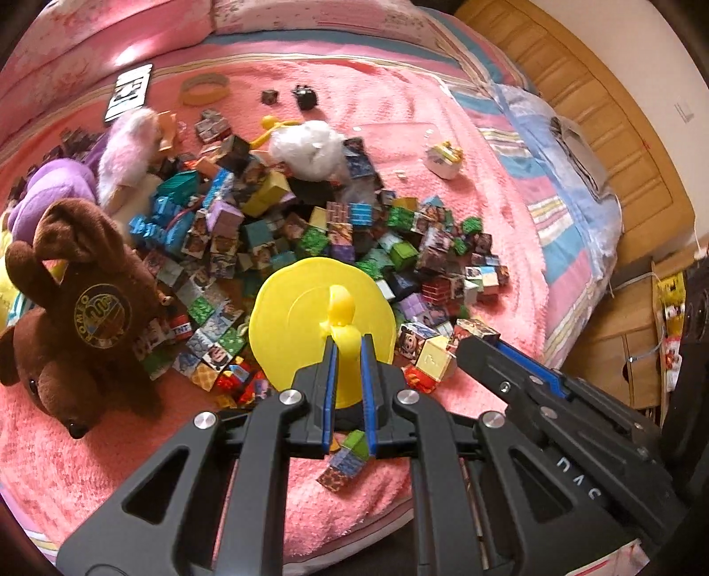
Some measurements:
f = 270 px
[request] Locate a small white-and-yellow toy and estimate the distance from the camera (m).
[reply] <446, 157>, 0.379 meters
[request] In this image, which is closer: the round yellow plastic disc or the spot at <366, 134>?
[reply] round yellow plastic disc
